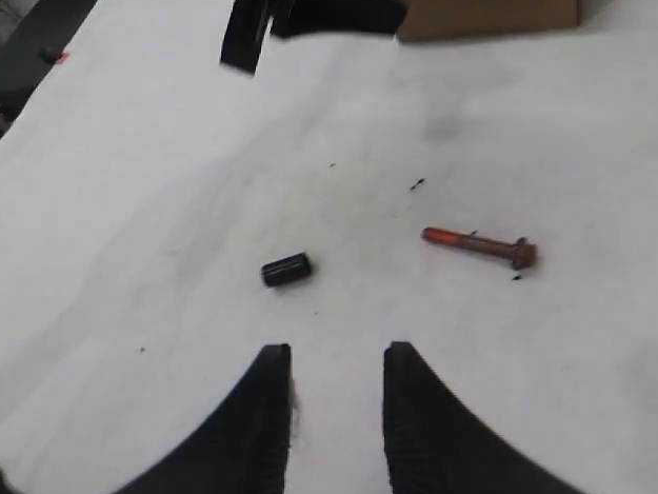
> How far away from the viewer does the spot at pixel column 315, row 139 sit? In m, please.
0.452 meters
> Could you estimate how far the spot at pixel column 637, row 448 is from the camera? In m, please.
0.264 meters
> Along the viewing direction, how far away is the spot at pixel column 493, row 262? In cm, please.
33.7 centimeters
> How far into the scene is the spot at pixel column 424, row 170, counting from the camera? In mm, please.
392 millimeters
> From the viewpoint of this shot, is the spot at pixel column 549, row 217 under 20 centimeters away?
no
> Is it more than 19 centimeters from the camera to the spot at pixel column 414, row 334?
yes
